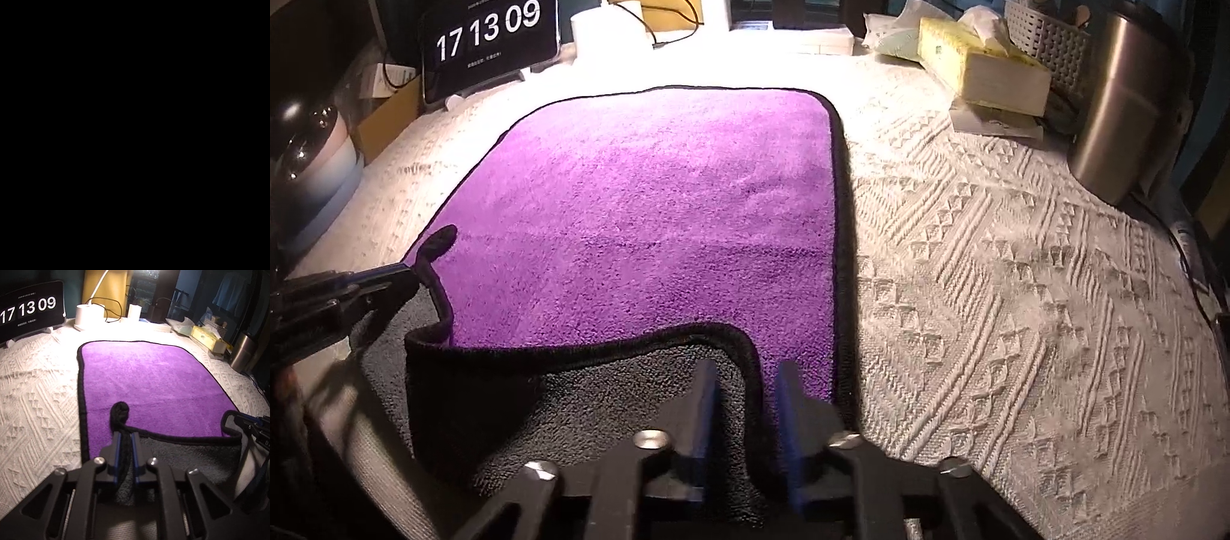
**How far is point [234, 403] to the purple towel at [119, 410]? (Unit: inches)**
10.3

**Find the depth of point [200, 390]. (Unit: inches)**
8.9

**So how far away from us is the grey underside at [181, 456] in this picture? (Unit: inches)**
4.9

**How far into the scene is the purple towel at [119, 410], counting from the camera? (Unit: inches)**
6.0

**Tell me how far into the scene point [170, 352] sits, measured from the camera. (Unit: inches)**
12.0

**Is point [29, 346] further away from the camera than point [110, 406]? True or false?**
True.

